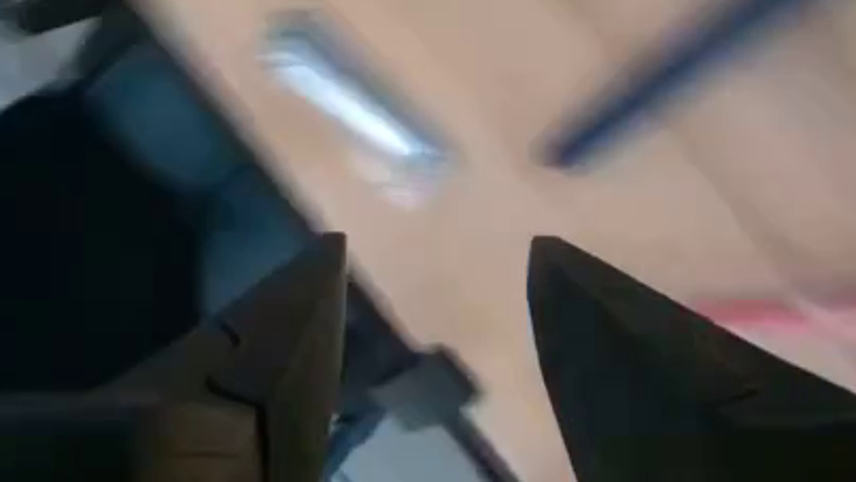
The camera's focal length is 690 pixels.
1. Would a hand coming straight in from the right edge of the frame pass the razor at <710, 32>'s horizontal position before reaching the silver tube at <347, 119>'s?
yes
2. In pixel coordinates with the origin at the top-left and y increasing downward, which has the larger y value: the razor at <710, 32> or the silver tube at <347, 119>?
the silver tube
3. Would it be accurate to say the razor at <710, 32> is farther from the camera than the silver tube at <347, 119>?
no
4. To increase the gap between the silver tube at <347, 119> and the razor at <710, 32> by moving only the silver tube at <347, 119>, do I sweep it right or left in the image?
left
